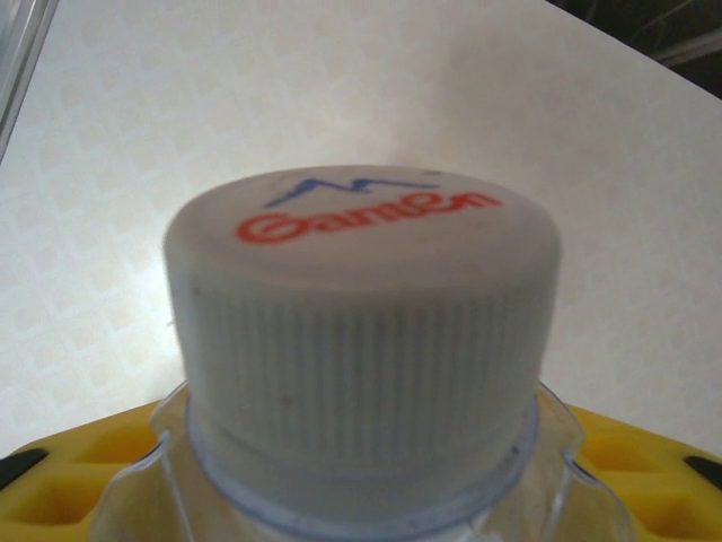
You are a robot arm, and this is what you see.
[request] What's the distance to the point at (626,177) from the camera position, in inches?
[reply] 22.3 inches
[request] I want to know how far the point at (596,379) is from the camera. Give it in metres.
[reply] 0.595 metres
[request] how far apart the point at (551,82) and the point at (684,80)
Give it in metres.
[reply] 0.181 metres
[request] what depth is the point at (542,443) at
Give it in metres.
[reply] 0.070 metres
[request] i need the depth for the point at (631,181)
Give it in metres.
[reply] 0.567 metres
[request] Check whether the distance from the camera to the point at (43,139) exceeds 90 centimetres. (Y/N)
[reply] N
